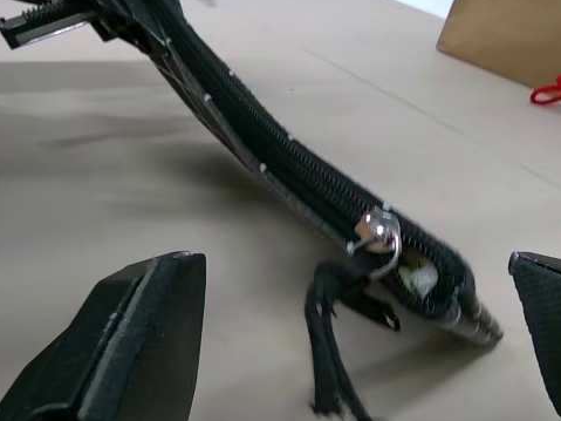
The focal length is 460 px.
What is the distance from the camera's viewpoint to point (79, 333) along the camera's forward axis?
64mm

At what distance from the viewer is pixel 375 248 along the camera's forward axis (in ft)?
0.43

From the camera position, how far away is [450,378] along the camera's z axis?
0.17 meters

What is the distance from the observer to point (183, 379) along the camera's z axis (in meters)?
0.08

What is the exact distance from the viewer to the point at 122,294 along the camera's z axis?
0.07 m

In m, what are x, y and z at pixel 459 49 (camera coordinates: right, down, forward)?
(0.243, -0.218, 0.619)

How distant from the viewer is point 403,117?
41.4 centimetres

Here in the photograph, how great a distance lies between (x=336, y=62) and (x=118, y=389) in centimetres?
50.7

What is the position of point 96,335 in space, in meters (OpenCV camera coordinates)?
(-0.025, 0.017, 0.063)

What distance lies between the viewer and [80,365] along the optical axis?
0.06 m

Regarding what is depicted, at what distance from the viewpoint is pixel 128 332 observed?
0.06 metres

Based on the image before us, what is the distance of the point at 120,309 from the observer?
0.224 feet

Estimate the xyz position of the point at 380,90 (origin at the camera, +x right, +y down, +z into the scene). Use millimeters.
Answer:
(100, -120, 462)
